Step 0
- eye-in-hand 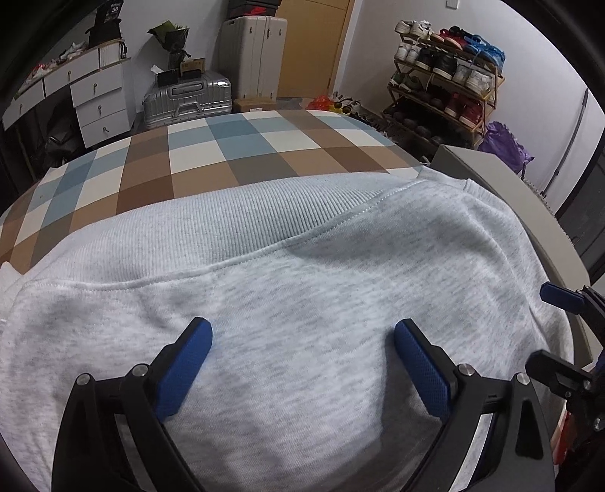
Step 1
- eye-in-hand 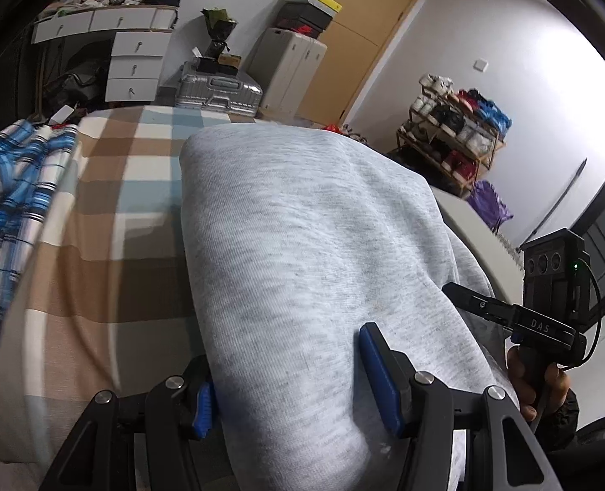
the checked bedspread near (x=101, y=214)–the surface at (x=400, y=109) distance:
2245 millimeters
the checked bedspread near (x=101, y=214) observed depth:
174 millimeters
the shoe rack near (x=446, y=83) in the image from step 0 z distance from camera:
777 millimeters
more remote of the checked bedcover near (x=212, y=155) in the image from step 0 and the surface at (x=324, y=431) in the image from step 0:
the checked bedcover near (x=212, y=155) in the image from step 0
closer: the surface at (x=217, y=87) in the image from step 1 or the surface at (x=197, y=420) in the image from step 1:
the surface at (x=197, y=420) in the image from step 1
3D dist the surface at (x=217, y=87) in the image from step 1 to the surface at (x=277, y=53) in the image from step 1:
517 millimeters
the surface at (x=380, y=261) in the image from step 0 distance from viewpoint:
119 millimeters
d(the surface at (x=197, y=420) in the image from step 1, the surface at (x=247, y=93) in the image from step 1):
1470 millimeters
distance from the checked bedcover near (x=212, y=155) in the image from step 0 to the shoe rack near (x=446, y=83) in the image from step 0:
1291 millimeters
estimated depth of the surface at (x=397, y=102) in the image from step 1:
1857 millimeters
